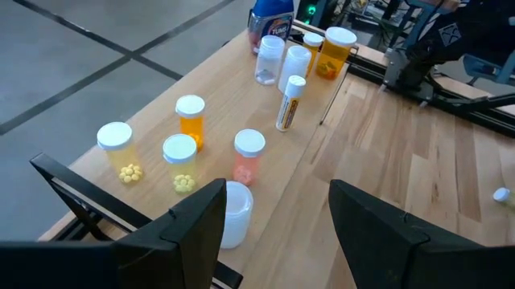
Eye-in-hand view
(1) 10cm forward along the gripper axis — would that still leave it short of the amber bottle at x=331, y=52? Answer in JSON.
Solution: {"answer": true}
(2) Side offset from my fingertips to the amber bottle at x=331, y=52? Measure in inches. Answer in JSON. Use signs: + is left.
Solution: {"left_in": -3.8}
